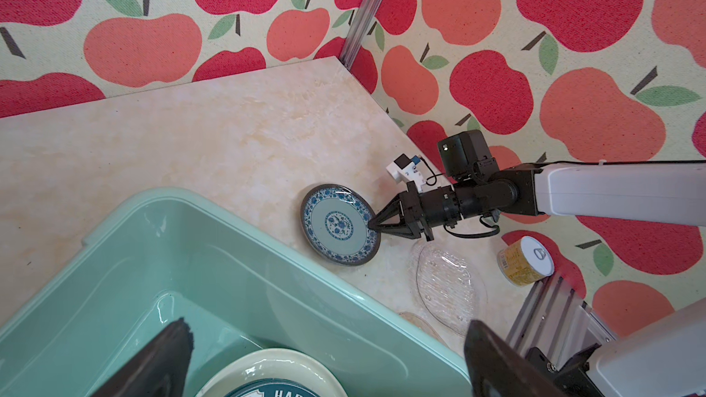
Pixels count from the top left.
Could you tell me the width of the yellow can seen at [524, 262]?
9.4 centimetres
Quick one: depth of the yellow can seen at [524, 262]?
58.3 centimetres
